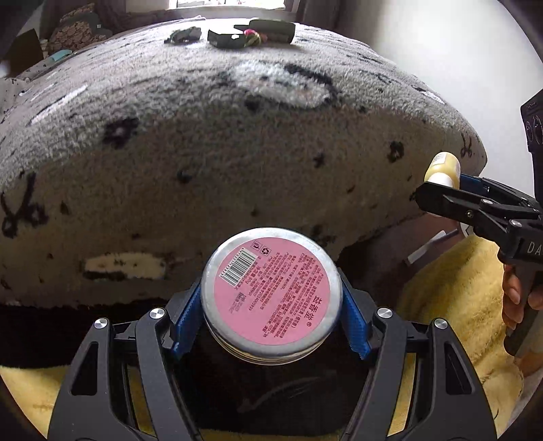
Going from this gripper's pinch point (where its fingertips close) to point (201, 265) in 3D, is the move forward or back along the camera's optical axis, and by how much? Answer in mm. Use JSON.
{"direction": "forward", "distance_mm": 67}

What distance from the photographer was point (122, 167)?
0.348ft

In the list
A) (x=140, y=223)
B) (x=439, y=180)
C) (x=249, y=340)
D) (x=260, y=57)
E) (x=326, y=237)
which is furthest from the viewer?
(x=326, y=237)

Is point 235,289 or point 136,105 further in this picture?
point 136,105

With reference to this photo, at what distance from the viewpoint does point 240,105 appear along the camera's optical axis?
125 millimetres

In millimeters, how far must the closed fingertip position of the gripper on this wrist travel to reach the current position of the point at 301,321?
55

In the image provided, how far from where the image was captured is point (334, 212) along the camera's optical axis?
0.211m

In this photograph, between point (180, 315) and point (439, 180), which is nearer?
point (180, 315)

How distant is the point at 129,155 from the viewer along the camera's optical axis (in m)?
0.106

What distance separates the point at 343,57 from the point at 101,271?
0.450 meters

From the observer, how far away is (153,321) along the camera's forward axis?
2.51 inches

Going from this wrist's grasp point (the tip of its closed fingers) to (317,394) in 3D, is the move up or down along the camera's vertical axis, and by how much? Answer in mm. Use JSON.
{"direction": "down", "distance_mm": 235}

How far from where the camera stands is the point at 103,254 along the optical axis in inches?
5.27

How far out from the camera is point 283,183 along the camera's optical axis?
15.6 centimetres

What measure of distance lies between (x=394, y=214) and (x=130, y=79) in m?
0.371

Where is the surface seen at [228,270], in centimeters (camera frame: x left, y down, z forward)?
(1.9, 2.3, 8.9)

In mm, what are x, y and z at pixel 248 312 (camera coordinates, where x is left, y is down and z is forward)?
(10, 38, 78)

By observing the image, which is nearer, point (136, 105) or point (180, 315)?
point (180, 315)

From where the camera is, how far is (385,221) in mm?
287

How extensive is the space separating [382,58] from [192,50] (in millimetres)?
629

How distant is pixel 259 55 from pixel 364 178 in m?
0.172

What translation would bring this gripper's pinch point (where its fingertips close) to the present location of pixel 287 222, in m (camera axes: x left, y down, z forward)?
(-0.015, -0.031, 0.063)

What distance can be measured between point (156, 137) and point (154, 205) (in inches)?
1.78

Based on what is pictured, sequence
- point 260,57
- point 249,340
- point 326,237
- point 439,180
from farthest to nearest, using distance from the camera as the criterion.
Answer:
point 326,237 > point 260,57 > point 439,180 > point 249,340

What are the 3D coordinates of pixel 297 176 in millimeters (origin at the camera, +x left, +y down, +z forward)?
(-19, -32, 156)

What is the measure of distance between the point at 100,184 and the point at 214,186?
0.082 metres

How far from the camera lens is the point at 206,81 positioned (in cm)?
12.6
